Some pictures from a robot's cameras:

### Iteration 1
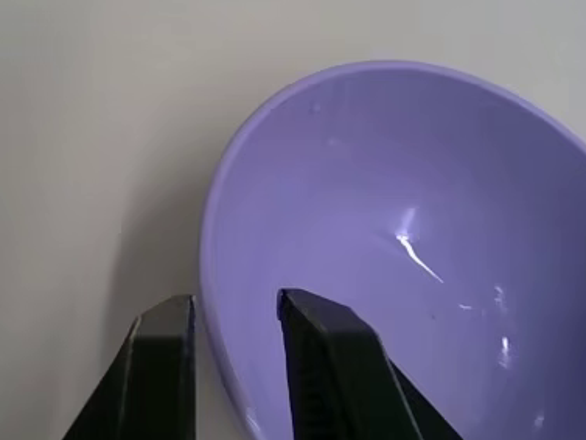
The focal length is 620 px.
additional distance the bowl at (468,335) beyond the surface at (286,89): 1.7 in.
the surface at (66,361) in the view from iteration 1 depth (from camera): 6.3 in.

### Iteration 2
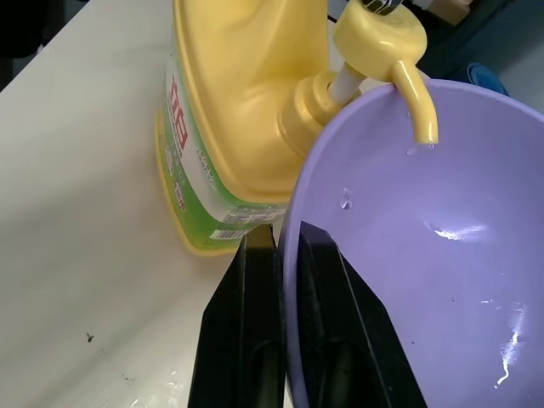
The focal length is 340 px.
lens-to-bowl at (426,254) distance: 5.3 in.
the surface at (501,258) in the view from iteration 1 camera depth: 8.0 in.
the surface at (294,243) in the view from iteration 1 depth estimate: 7.3 in.
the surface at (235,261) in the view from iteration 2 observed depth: 2.9 in.
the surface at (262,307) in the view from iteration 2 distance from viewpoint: 2.5 in.
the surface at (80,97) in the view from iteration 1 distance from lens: 7.9 in.
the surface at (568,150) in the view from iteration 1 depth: 7.4 in.
